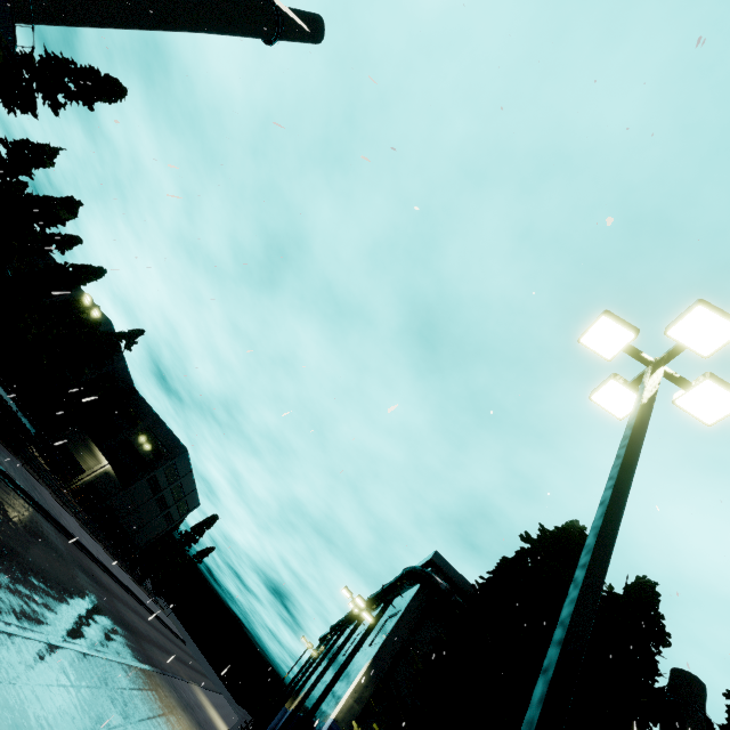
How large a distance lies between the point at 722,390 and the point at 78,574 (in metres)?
29.4

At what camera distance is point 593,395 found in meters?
7.11

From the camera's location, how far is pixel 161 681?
826 inches

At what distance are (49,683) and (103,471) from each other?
48.9 m

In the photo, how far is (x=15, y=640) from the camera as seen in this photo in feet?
26.3

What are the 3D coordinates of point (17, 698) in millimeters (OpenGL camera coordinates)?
(-6326, -6077, -6648)

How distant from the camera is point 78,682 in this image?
31.9ft

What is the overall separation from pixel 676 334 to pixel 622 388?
4.28ft

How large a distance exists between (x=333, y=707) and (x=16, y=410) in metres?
27.9

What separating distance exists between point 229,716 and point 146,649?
3860cm

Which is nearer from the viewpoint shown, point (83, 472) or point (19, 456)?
point (19, 456)

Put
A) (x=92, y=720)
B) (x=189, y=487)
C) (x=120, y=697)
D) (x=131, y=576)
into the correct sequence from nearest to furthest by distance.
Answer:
(x=92, y=720), (x=120, y=697), (x=131, y=576), (x=189, y=487)

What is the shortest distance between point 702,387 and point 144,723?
1916cm

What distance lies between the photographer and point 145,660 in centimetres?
2262

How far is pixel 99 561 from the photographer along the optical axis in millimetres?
31484

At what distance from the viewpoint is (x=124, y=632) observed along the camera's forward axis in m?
22.6

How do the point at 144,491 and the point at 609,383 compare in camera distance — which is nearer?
the point at 609,383

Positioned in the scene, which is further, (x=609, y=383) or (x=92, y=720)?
(x=92, y=720)

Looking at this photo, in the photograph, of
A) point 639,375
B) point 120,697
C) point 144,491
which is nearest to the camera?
point 639,375

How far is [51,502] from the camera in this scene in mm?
27859

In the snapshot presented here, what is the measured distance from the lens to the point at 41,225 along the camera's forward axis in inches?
1672

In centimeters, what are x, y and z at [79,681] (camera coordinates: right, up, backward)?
(-770, -853, -984)

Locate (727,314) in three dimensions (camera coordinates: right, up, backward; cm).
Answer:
(536, 75, -541)
